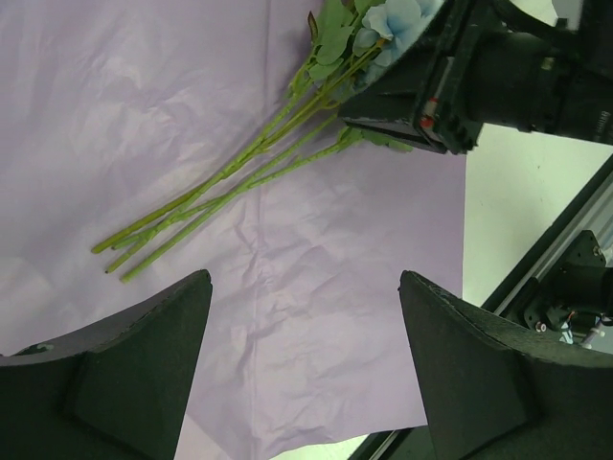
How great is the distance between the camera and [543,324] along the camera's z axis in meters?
0.51

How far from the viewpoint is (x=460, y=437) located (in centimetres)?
9.3

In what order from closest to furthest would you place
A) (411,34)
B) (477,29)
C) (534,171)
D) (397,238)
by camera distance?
1. (477,29)
2. (411,34)
3. (397,238)
4. (534,171)

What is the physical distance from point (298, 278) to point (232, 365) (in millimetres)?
101

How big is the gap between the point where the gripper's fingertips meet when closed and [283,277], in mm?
217

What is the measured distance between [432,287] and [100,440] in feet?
0.32

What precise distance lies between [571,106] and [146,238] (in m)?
0.31

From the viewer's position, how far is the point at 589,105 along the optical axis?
200mm

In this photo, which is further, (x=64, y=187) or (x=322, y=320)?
(x=322, y=320)

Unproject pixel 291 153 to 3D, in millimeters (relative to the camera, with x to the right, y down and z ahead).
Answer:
(-17, -81, 370)

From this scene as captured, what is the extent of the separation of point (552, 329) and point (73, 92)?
62.2 centimetres

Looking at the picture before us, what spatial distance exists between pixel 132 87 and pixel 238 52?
102mm

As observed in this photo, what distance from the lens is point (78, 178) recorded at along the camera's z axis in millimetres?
295

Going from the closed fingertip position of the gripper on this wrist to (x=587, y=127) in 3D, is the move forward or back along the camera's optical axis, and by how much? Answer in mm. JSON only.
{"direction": "forward", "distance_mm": 57}

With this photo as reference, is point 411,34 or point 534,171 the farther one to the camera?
point 534,171

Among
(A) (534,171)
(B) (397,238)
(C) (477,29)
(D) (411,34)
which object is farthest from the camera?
(A) (534,171)

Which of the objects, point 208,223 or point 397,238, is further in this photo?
point 397,238

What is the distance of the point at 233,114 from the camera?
1.138 feet

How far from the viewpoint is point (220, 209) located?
34.1 centimetres

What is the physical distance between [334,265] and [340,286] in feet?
0.07

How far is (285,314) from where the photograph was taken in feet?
1.19

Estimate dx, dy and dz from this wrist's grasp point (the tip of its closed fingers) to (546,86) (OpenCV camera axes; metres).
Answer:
(0.134, -0.101, 0.058)

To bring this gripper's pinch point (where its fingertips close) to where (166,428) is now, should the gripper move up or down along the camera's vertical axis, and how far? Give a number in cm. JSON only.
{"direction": "down", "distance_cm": 3.7}

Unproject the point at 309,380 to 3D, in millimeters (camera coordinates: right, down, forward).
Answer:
(1, 142, 370)

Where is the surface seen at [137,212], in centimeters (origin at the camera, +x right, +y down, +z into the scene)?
(-14.3, -2.0, 31.3)

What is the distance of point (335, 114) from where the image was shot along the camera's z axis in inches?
15.31

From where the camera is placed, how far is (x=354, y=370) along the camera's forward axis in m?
0.39
